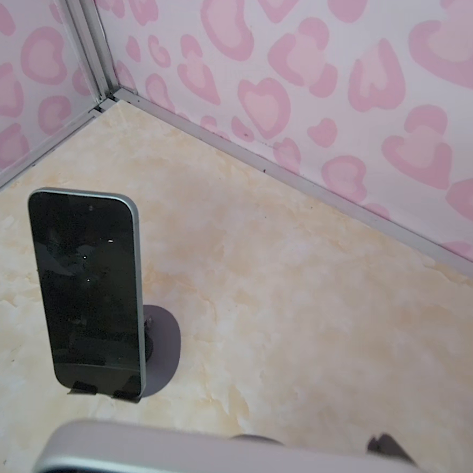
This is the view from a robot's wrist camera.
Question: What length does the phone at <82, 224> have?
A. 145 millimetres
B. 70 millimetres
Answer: A

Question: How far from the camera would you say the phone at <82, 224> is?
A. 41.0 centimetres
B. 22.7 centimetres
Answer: B

